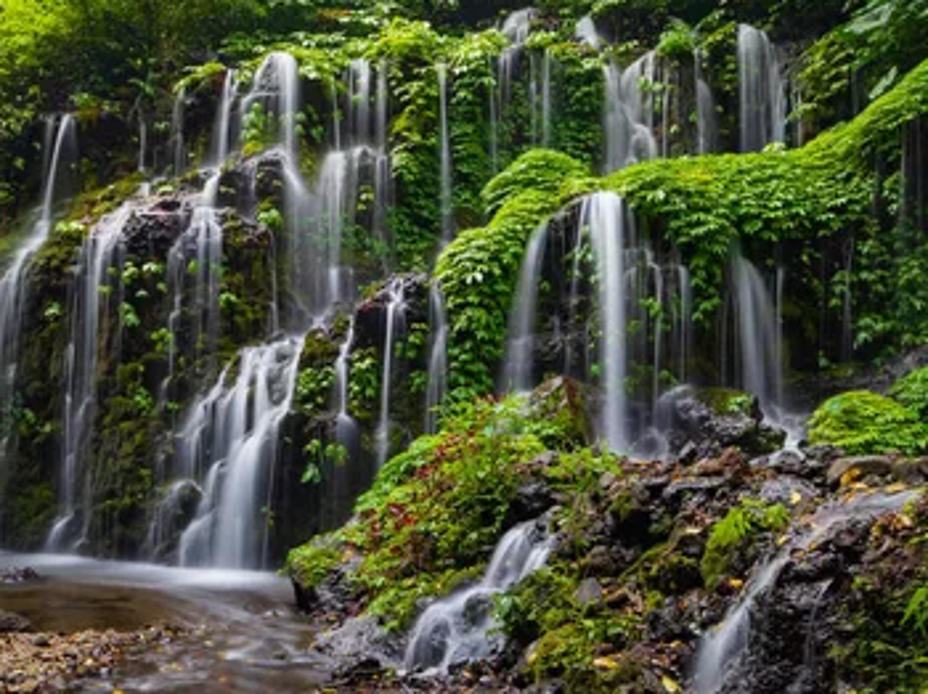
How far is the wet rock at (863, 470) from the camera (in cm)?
439.1
